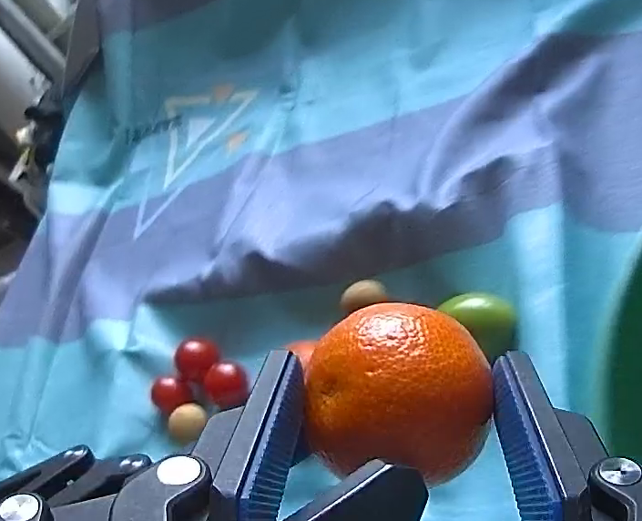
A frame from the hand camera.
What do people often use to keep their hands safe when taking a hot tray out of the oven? Oven mitts
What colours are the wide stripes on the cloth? The stripes are turquoise blue and purplish blue.
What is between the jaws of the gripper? A round orange citrus fruit is between the jaws.
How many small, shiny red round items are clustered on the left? There are three small red round items.
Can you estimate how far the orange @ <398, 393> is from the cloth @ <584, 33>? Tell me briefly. My estimate is 32.5 cm.
